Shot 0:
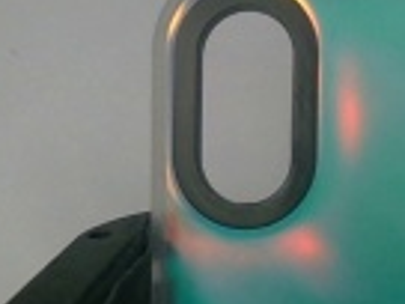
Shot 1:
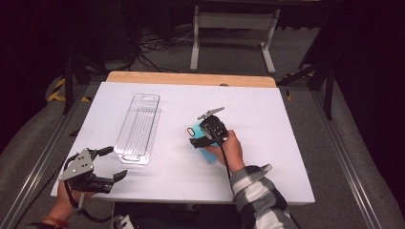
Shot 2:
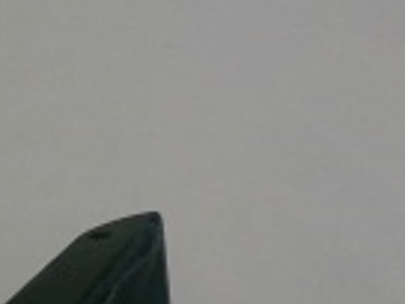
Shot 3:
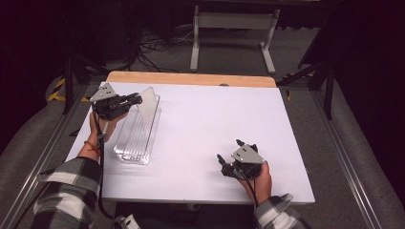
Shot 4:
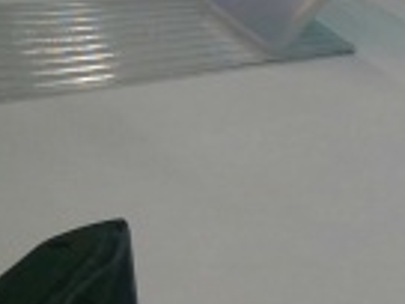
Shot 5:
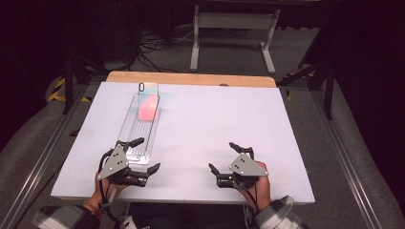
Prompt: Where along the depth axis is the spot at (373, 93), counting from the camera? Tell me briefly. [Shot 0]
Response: Somewhere near 3.0 inches.

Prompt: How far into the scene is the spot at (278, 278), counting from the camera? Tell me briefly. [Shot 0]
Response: I'd estimate 3.1 inches.

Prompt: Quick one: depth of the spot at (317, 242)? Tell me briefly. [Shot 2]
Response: 7.3 inches from the camera.

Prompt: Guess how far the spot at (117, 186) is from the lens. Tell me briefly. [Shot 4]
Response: 10.6 inches from the camera.

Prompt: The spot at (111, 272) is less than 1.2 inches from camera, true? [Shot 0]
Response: no

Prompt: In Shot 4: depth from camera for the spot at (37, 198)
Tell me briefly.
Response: 10.1 inches.

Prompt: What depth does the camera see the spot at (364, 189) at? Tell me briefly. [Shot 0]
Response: Looks like 3.0 inches.

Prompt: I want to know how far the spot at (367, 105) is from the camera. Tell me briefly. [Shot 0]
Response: The spot at (367, 105) sits about 3.0 inches away.

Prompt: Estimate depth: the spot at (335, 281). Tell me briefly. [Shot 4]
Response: About 9.4 inches.

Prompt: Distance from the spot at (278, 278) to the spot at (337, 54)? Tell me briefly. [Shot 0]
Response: Around 1.1 inches.

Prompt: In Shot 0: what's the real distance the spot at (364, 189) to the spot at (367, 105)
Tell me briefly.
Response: That's roughly 0.4 inches.

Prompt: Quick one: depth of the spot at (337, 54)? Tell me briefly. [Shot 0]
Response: Its depth is about 3.0 inches.

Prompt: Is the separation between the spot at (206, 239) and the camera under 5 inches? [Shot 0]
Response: yes

